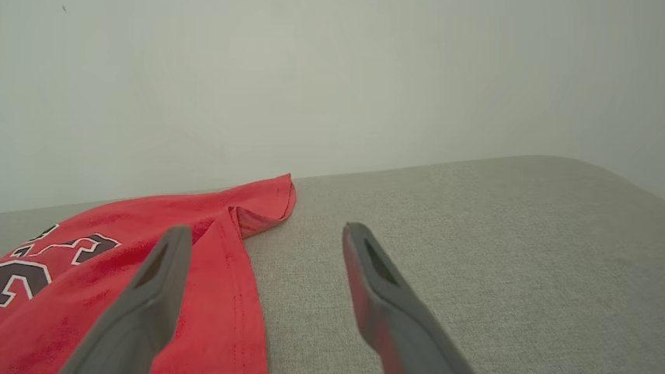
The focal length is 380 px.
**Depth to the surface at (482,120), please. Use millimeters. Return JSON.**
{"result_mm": 652}

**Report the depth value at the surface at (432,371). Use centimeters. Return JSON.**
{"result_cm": 6.7}

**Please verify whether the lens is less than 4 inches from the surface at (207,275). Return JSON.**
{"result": false}

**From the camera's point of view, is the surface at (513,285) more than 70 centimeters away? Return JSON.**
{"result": false}

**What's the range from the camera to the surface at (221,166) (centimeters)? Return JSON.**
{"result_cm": 64.2}

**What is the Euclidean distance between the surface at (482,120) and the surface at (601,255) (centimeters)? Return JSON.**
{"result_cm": 38.6}

